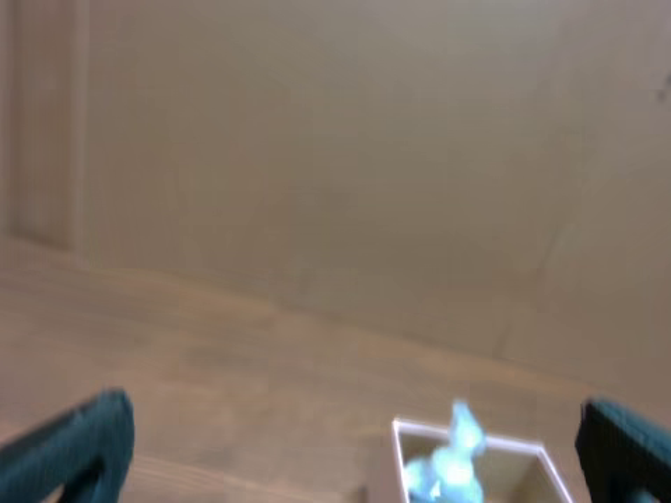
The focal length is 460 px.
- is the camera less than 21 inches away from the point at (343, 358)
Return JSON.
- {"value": false}
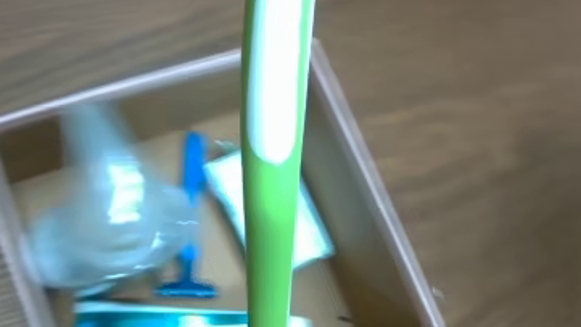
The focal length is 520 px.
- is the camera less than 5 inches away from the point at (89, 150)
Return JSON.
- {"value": false}
